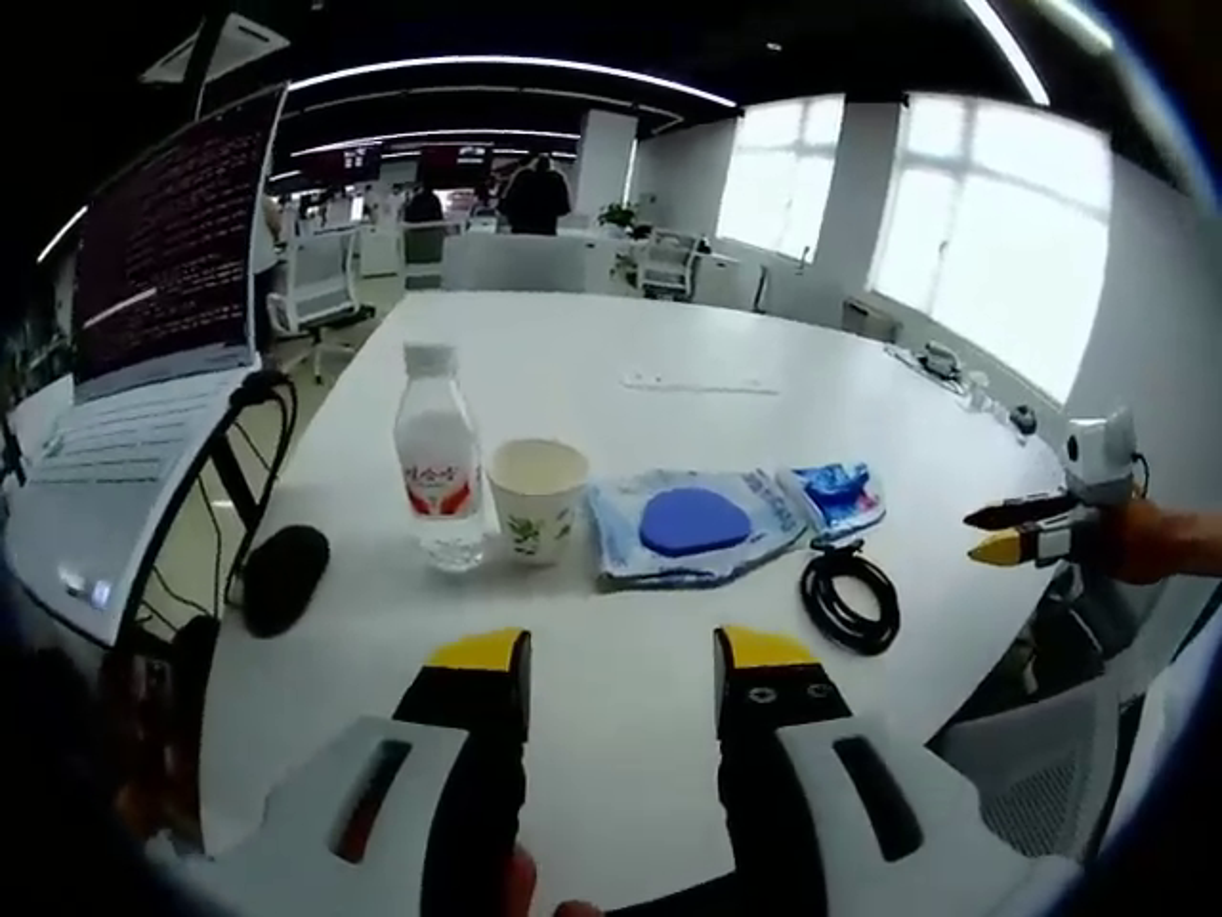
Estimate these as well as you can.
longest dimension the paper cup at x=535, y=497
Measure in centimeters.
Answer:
9.3
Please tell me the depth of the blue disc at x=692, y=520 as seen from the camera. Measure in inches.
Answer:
14.1
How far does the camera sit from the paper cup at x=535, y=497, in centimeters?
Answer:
25.4
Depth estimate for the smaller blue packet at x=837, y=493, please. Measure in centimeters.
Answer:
41.0
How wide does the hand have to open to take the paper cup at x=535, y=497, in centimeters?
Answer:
6.3
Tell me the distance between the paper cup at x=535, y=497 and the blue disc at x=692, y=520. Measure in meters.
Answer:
0.160
